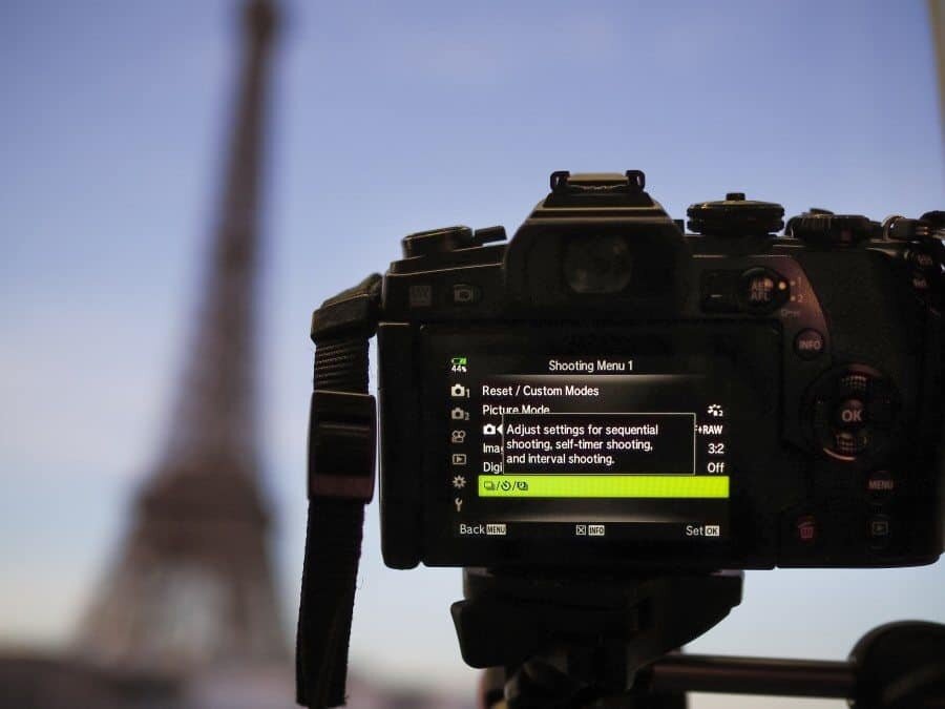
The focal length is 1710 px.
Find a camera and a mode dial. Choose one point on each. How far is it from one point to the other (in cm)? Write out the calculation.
Camera: pixel (663, 389), depth ≈ 36.7 cm
Mode dial: pixel (735, 216), depth ≈ 37.7 cm
Offset in the image plane ≈ 4.1 cm
Depth offset = 37.7 - 36.7 = 1.0 cm
Distance = √(offset in the image plane² + depth offset²) = √(4.1² + 1.0²) = 4.2 cm
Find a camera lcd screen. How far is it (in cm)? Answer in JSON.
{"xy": [586, 434], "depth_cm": 36.7}
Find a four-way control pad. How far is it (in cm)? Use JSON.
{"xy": [853, 413], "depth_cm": 37.4}
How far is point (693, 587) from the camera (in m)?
0.375
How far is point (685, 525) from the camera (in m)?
0.368
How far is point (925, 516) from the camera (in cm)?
37.7
